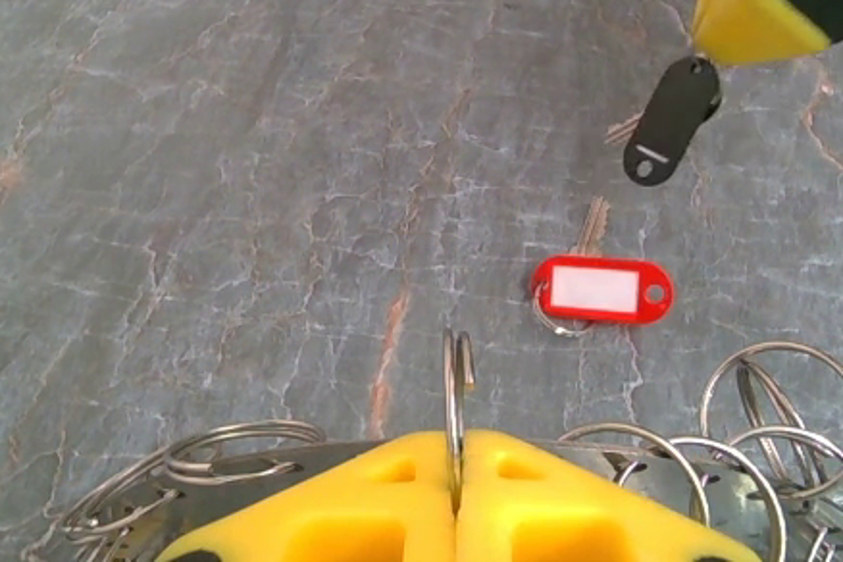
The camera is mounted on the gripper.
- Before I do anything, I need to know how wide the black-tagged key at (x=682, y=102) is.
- 1.8cm
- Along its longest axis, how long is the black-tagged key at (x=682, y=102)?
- 5.0cm
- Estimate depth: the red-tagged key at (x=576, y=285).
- 26.6cm
